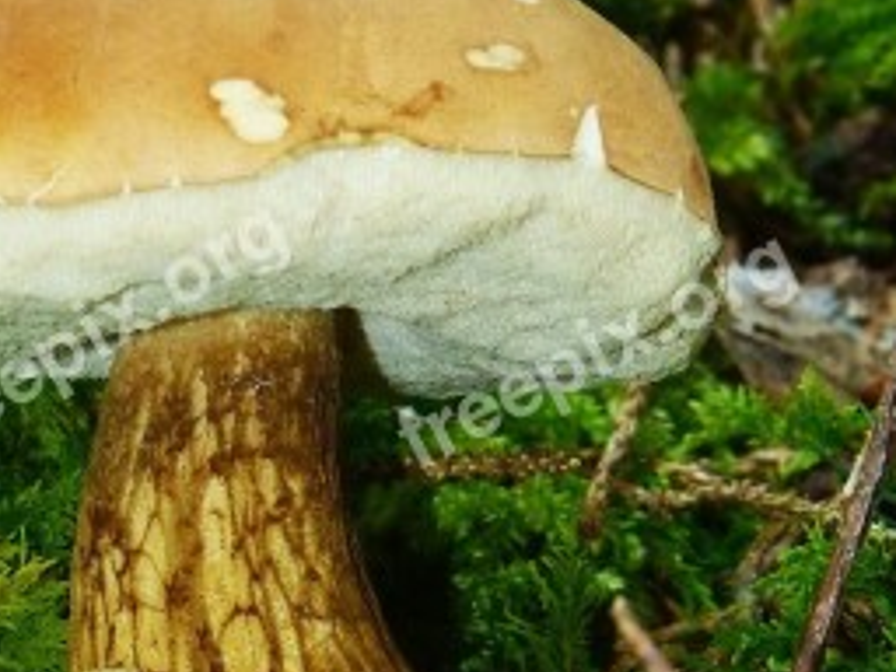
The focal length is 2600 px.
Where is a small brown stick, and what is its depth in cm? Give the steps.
Location: (628, 488)
Edge pixels: (369, 470), (834, 509)
Size in pixels = √((834 - 369)² + (509 - 470)²) = 467 px
Actual size ≈ 5.2 cm
Distance from the camera = focal length · actual size / size in pixels = 2600 · 5.2 / 467 = 29.0 cm
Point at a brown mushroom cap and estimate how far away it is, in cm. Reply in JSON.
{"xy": [176, 141], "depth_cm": 21.9}
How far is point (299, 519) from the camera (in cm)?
27.0
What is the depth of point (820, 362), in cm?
32.1
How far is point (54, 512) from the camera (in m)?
0.300
